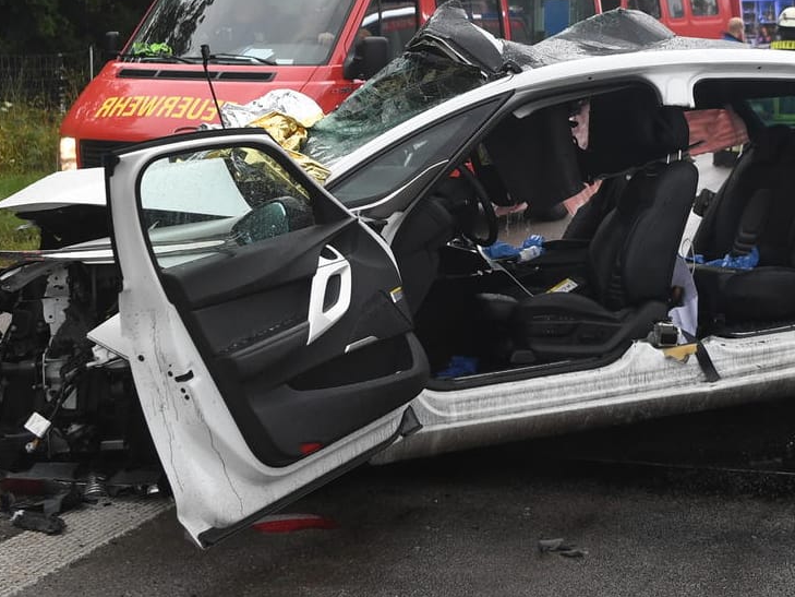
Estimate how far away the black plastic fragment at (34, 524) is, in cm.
489.5
